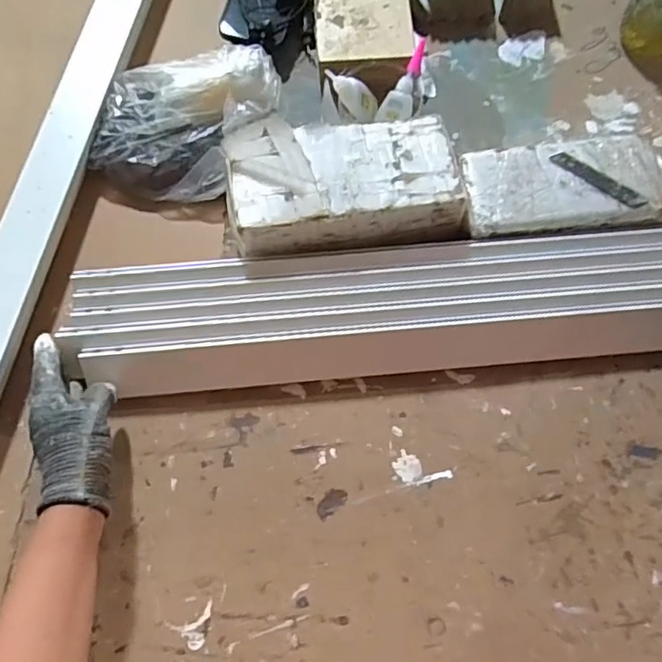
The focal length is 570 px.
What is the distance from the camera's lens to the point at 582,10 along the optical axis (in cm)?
74.3

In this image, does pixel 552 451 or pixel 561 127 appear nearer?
pixel 552 451

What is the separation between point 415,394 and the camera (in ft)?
1.869

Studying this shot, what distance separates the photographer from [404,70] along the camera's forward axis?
25.21 inches

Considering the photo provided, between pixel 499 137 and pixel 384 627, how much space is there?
535 millimetres

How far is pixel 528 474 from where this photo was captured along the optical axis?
545 millimetres

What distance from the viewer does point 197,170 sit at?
0.624m

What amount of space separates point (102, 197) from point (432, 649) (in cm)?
56.2

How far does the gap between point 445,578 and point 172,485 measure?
10.32 inches

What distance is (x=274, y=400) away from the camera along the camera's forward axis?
22.36 inches

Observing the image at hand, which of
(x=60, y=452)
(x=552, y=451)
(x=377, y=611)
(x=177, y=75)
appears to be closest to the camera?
(x=60, y=452)

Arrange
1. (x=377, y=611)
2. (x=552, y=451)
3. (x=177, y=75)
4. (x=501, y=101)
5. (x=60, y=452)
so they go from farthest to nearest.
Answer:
(x=501, y=101) → (x=177, y=75) → (x=552, y=451) → (x=377, y=611) → (x=60, y=452)

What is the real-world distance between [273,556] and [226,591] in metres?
0.050

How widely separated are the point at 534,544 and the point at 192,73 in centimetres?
59.0

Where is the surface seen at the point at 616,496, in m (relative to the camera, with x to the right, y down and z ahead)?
(0.268, 0.155, 0.537)

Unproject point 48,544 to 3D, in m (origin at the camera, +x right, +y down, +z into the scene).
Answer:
(-0.197, 0.149, 0.400)

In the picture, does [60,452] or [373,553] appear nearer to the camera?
[60,452]

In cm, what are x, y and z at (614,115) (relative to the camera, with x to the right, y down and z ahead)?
(33.8, -25.7, 68.4)

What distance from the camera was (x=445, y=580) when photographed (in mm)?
507

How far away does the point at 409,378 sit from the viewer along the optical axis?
57.8cm

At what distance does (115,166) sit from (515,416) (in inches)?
19.35

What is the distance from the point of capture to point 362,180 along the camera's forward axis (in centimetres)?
54.4

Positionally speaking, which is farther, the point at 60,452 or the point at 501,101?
the point at 501,101
